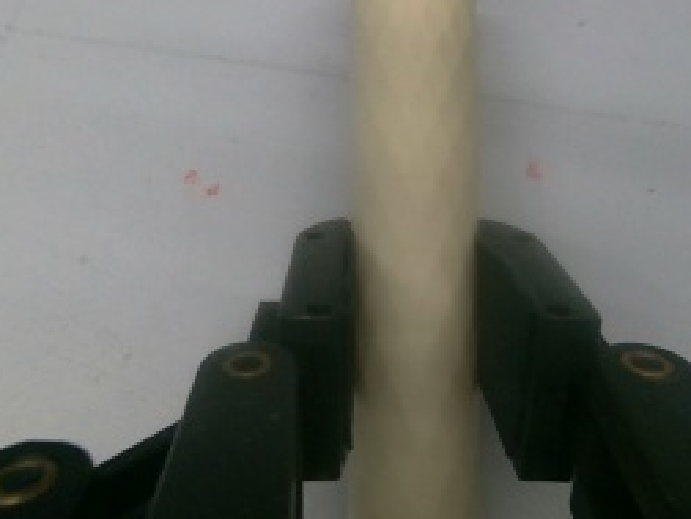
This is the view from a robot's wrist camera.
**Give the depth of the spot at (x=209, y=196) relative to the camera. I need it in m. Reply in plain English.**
I'd say 0.135 m.

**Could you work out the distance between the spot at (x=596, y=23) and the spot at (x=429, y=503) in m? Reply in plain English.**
0.119 m

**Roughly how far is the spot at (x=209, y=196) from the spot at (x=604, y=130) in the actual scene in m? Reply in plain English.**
I'd say 0.090 m.

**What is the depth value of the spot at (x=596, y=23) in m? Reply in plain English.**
Close to 0.142 m.

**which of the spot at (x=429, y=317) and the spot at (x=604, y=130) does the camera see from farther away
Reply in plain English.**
It would be the spot at (x=604, y=130).

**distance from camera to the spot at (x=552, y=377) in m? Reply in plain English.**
0.074 m or so.

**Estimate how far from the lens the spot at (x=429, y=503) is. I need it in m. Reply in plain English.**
That's 0.085 m.

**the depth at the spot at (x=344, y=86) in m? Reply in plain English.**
Close to 0.141 m.

